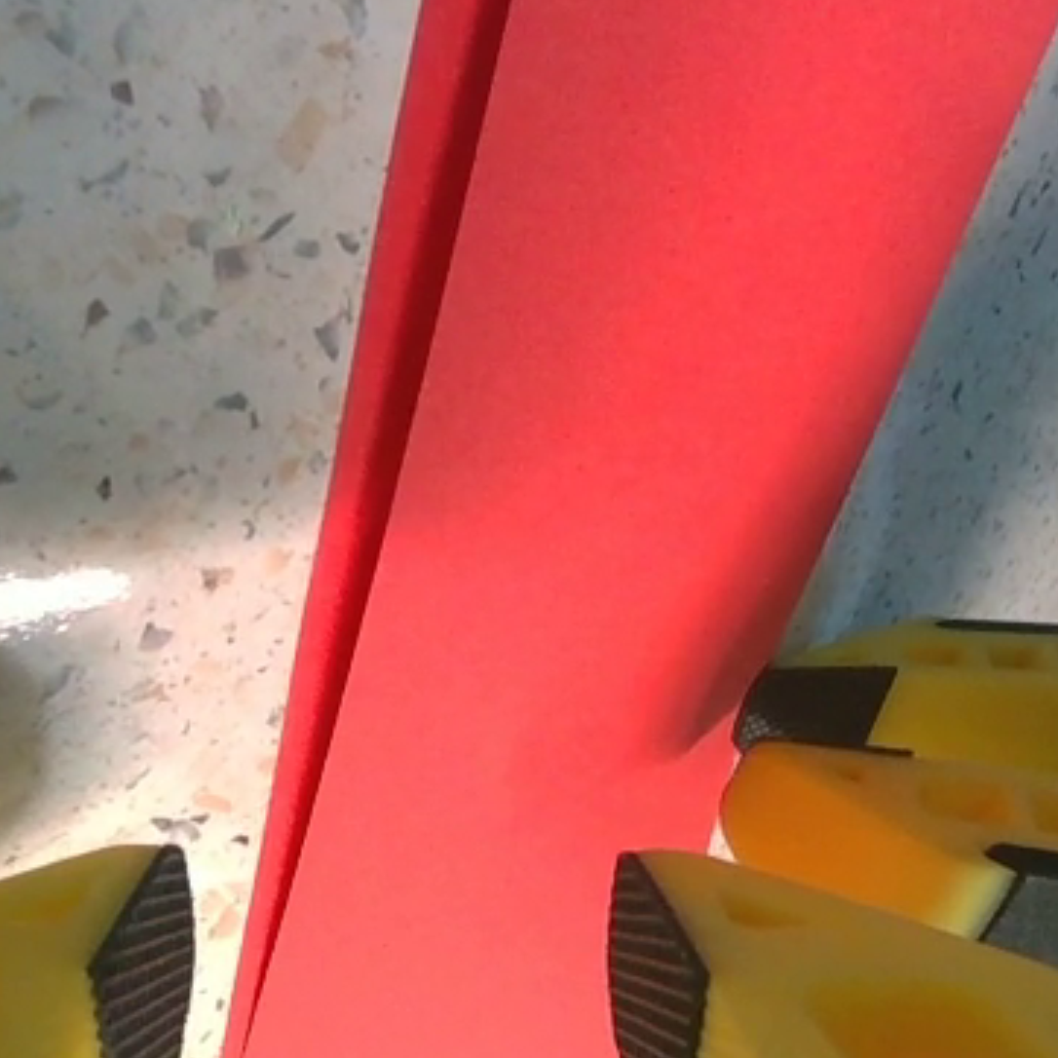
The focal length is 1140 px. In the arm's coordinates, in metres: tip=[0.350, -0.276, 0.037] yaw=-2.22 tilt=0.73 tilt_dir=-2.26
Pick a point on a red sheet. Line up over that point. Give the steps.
Red sheet: pixel (781, 16)
Spot straight below the gripper: (226, 744)
Error right in the picture ≈ 0.074 m
Error up in the picture ≈ 0.060 m
Picture right, in the arm's axes = (cos(yaw), sin(yaw)) = (cos(-2.22), sin(-2.22)) = (-0.605, -0.797)
Picture up, in the arm's axes = (-sin(yaw), cos(yaw)) = (0.797, -0.605)
Move = error right × picture right + error up × picture up = 0.074 × (-0.605, -0.797) + 0.060 × (0.797, -0.605) = (0.003, -0.095) m
New position = tip + move = (0.350, -0.276) + (0.003, -0.095) = (0.353, -0.371) m
Length of the move = √(0.003² + (-0.095)²) = 0.095 m
Lined up before moving (within 0.02 m)? 0.095 ≥ 0.02, so no
